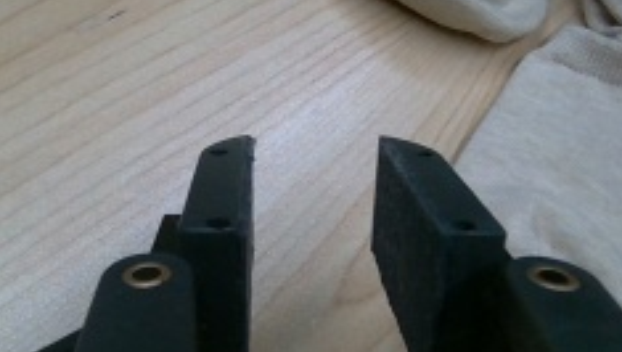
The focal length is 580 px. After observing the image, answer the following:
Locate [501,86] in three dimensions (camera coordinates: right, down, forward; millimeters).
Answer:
(57, -27, 177)

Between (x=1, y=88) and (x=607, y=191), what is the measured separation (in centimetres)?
16.8

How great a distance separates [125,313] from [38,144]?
0.326 feet

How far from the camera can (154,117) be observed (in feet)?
0.505

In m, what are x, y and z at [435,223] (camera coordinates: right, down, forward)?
(0.016, 0.006, 0.079)

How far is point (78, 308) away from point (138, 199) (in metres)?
0.030

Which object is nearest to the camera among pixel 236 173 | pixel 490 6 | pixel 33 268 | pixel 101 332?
pixel 101 332

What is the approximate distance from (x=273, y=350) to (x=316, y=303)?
0.015m

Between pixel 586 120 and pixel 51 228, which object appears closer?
pixel 51 228

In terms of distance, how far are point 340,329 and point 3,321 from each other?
0.246 feet

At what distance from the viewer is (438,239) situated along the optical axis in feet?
0.253

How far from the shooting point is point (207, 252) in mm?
74

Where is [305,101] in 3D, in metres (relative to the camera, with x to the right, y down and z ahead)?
(-0.002, -0.021, 0.164)

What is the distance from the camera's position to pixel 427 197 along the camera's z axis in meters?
0.085

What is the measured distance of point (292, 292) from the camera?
5.35 inches

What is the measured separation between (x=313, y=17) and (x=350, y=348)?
4.00 inches

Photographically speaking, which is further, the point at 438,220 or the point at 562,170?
the point at 562,170

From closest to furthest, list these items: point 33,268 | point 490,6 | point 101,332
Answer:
point 101,332
point 33,268
point 490,6

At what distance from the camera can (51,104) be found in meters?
0.151

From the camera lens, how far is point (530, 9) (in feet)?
0.617

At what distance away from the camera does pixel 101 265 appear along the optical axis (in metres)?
0.132

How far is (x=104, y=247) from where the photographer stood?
134 mm
